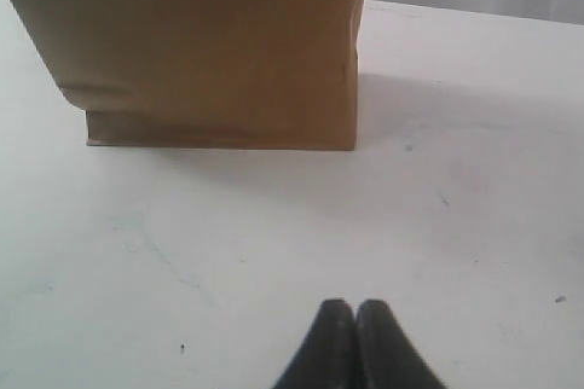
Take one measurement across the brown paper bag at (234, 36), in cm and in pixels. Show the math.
Real size: about 22.4 cm
Edges: (32, 36), (356, 36)
Apparent size = 356 - 32 = 324 px
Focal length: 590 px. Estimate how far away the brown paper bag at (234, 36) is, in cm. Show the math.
Distance = focal length * real size / apparent size = 590 * 22.4 / 324 = 40.8 cm
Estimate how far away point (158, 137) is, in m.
0.465
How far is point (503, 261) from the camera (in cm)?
36.6
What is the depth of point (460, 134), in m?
0.485
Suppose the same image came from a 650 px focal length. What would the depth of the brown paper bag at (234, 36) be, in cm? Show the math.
Distance = focal length * real size / apparent size = 650 * 22.4 / 324 = 44.9 cm
